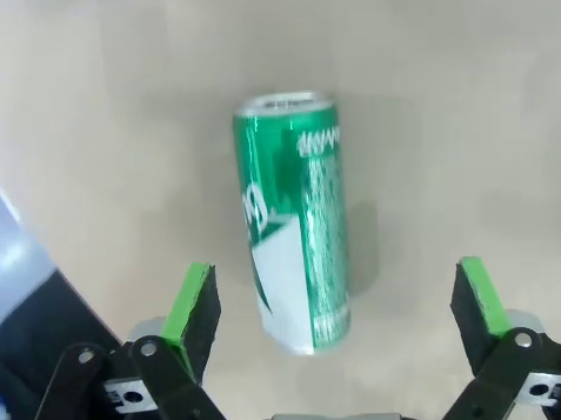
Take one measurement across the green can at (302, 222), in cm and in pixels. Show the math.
Physical span: about 4.9 cm
Edges: (248, 228), (345, 219)
Span in the image = sqrt((345 - 248)^2 + (228 - 219)^2) = 97 px
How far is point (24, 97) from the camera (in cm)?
27.1
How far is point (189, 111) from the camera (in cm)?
24.2
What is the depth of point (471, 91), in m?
0.205
